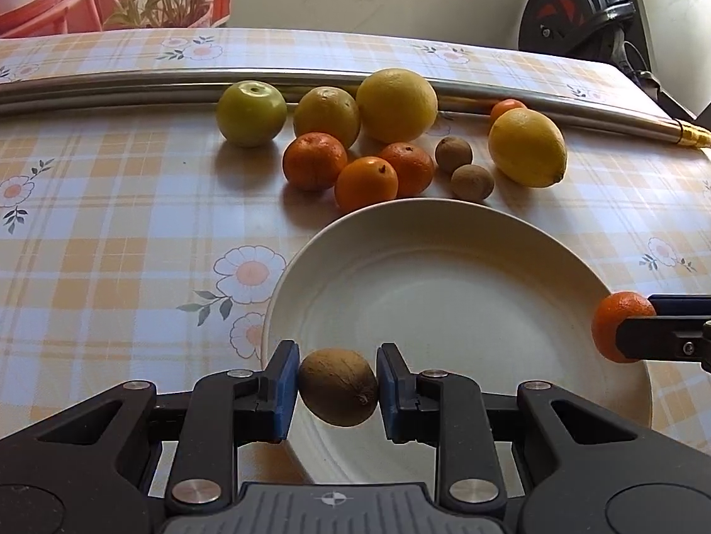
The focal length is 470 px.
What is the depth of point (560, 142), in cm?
30.4
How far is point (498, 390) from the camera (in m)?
0.216
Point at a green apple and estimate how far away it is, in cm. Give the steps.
Pixel: (251, 113)
Edge pixels: (216, 114), (287, 114)
Size in pixels = 287 - 216 = 71 px
Physical size ≈ 4.8 cm
Depth = focal length × physical size / size in pixels = 470 × 4.8 / 71 = 31.8 cm
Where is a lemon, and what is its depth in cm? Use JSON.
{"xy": [527, 147], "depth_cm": 30.5}
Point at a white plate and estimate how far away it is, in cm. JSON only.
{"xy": [457, 249], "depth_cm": 26.9}
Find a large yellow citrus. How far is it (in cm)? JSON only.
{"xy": [396, 106], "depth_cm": 31.4}
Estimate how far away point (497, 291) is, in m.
0.258
